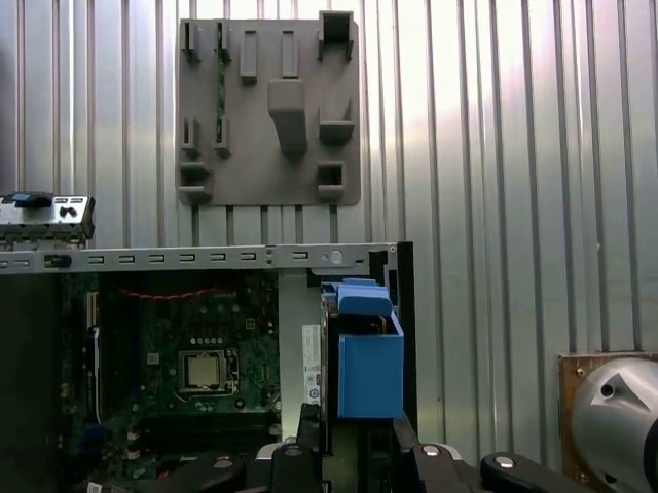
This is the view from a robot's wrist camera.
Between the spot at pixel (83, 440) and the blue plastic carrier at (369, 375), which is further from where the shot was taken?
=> The spot at pixel (83, 440)
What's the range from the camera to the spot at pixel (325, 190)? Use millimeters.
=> About 429 mm
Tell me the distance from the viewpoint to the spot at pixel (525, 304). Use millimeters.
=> About 475 mm
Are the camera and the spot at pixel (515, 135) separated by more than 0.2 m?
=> Yep
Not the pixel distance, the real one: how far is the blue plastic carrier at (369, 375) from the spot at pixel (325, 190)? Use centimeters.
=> About 32.4 cm
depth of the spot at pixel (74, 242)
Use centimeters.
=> About 33.9 cm
